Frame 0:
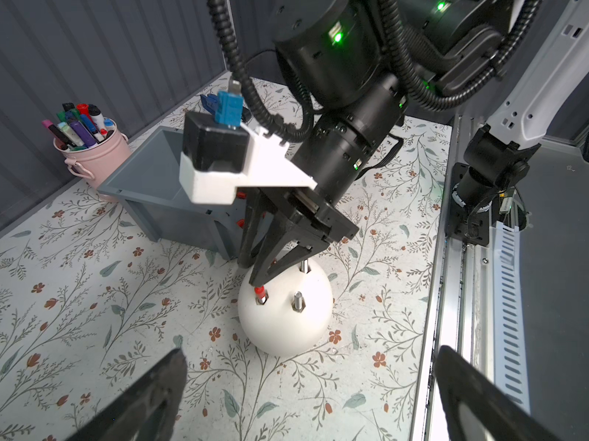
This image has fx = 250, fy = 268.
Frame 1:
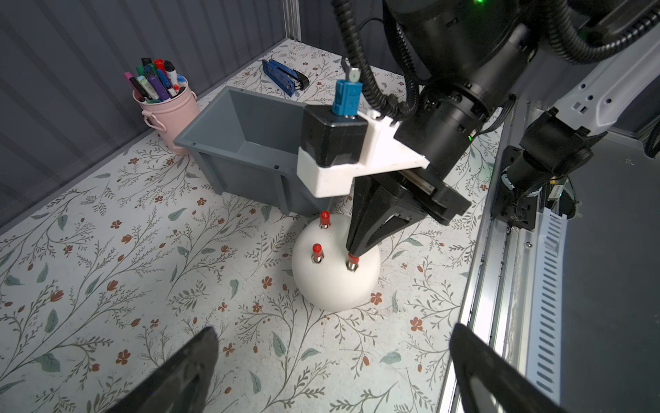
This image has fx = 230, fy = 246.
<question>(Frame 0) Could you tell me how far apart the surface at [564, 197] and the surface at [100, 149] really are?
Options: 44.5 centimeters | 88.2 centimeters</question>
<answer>88.2 centimeters</answer>
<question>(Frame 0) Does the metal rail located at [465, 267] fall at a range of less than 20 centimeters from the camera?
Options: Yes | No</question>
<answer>No</answer>
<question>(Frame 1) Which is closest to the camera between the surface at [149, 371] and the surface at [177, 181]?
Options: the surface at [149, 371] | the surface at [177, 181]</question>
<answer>the surface at [149, 371]</answer>
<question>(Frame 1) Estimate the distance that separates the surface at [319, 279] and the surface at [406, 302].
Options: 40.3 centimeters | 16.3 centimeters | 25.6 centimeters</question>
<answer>16.3 centimeters</answer>
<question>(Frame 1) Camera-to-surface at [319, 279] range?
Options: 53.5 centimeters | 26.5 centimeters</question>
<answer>26.5 centimeters</answer>
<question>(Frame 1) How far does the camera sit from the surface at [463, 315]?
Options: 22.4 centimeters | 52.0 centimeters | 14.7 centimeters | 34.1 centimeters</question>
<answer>34.1 centimeters</answer>
